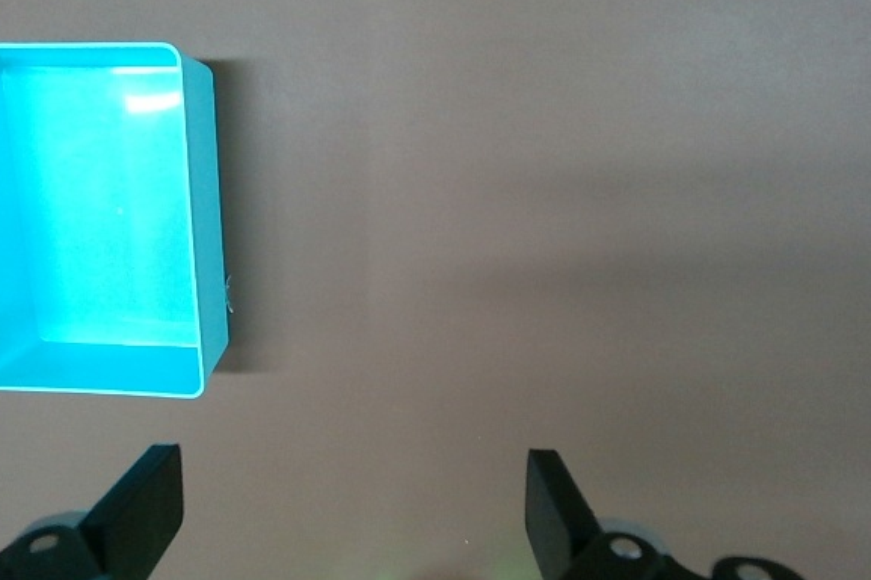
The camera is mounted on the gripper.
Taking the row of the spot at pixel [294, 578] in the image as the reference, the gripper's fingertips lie above it.
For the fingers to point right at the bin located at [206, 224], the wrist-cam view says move up.
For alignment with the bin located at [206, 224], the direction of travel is left.
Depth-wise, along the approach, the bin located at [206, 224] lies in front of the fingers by 16.0 inches.
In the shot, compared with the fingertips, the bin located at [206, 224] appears higher.
